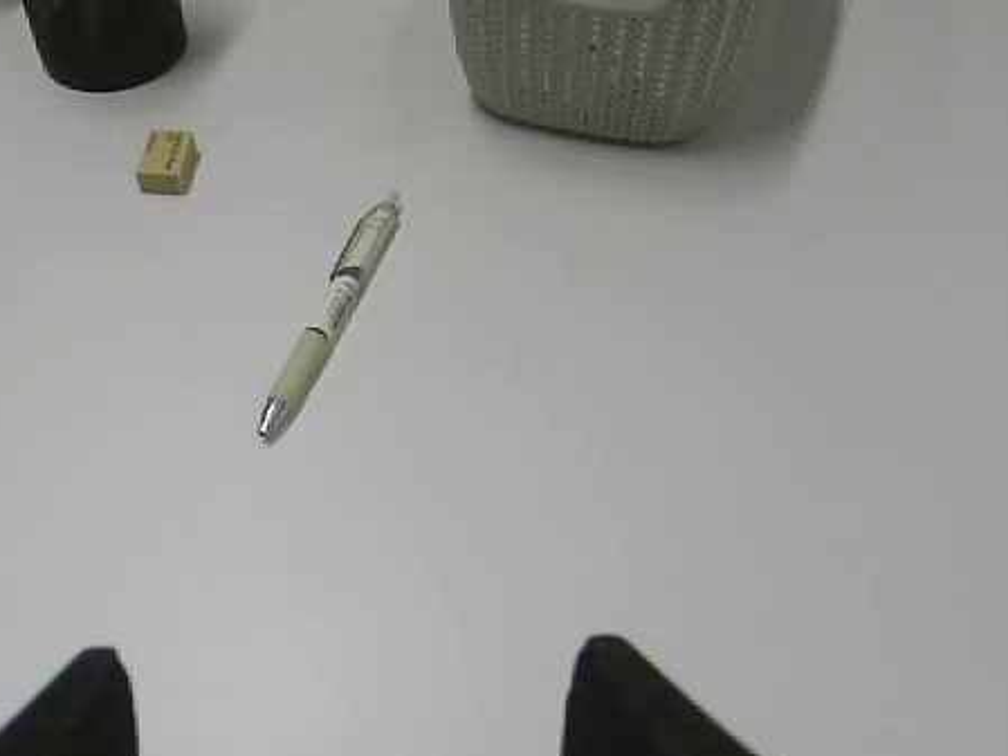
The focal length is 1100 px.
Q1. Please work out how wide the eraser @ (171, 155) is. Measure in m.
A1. Somewhere near 0.026 meters.

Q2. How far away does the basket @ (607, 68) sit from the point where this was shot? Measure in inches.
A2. Approximately 18.4 inches.

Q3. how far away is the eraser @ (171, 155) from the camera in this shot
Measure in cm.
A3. Somewhere near 50.5 centimeters.

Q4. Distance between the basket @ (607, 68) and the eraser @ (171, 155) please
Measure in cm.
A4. I'd say 19.6 centimeters.

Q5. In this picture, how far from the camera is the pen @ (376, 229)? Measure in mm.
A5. It's 479 millimeters away.

